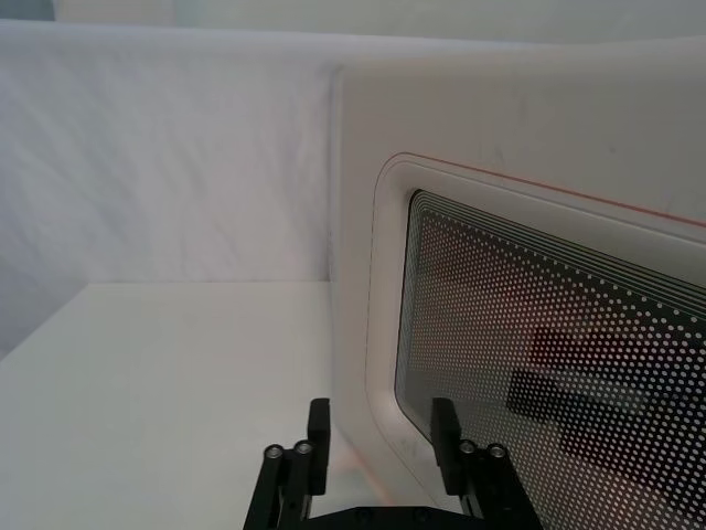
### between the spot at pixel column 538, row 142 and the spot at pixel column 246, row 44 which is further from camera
The spot at pixel column 246, row 44.

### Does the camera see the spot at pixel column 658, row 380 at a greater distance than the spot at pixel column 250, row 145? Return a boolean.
False

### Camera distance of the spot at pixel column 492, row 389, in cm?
Roughly 18.6 centimeters.

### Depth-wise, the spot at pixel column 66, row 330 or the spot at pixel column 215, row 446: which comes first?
The spot at pixel column 215, row 446.

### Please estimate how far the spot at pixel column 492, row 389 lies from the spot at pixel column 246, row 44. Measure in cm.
Roughly 42.7 centimeters.

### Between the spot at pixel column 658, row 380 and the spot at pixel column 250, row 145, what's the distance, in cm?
Roughly 45.8 centimeters.

